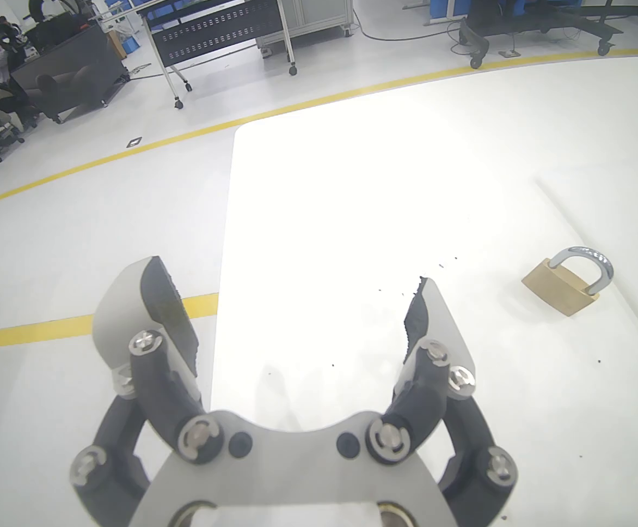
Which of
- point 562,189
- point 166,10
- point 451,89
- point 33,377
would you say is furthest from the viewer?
point 166,10

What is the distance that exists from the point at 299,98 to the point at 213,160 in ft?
2.700

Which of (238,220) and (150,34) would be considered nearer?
(238,220)

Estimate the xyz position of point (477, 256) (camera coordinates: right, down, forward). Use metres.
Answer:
(0.153, -0.006, 0.259)

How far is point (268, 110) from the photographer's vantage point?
191.3 centimetres

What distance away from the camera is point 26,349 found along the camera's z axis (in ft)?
3.475

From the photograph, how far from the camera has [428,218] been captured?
0.954ft

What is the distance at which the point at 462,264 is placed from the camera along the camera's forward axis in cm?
25.7

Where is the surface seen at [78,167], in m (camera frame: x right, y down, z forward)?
(-2.061, -0.827, 1.995)

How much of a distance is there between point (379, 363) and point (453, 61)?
2449 mm

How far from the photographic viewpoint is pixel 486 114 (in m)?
0.376

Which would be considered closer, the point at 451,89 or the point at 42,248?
the point at 451,89

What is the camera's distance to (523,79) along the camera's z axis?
0.417 m

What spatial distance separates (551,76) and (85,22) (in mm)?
4540

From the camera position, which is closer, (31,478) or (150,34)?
(31,478)

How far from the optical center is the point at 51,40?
232.0cm

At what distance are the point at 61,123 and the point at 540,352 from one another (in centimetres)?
452.0

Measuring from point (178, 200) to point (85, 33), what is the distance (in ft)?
9.941

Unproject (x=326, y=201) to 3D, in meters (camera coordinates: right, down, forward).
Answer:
(0.009, -0.077, 0.325)

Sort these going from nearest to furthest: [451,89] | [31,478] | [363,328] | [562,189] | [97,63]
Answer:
1. [363,328]
2. [562,189]
3. [451,89]
4. [31,478]
5. [97,63]

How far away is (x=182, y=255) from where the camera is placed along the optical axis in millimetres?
1255

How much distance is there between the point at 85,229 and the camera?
151.1 cm

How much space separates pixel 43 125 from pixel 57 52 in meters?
1.108
